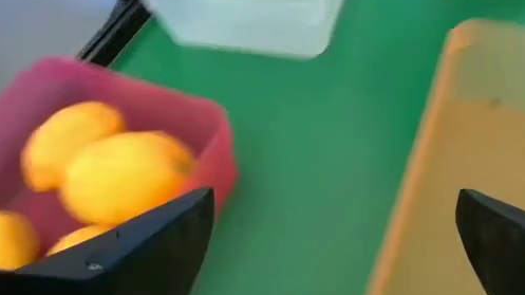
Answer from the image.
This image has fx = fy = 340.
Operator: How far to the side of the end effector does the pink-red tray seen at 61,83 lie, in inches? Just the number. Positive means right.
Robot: -8.7
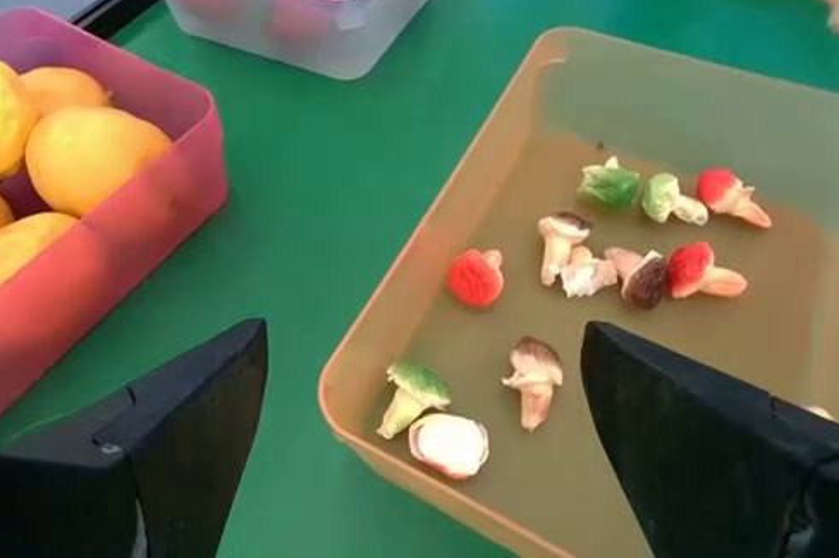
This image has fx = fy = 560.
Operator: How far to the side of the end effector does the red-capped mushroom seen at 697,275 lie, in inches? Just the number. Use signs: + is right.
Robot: +6.0
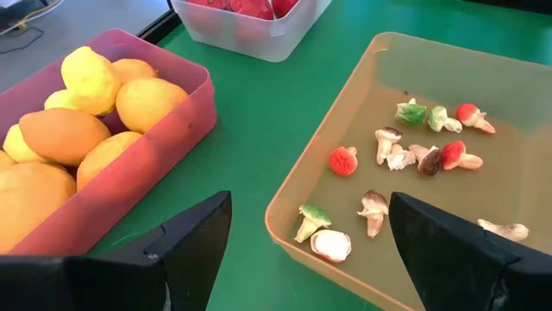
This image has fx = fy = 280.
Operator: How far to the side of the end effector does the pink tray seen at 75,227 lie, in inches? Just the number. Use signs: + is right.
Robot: -7.2
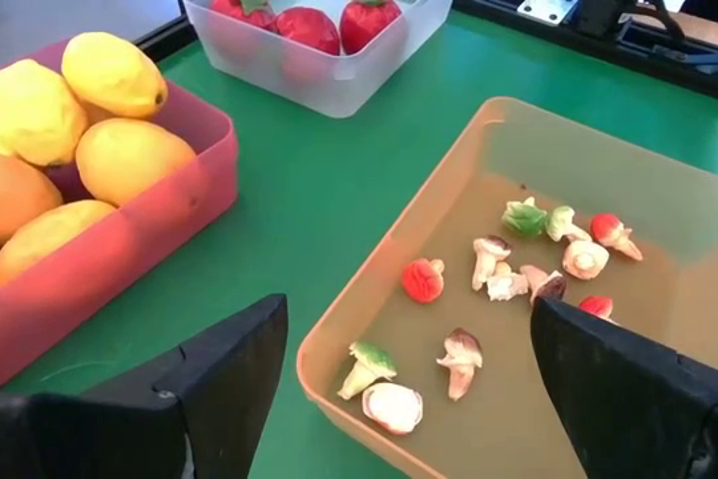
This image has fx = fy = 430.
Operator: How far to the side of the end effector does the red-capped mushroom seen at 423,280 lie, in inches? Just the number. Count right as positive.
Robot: +1.2
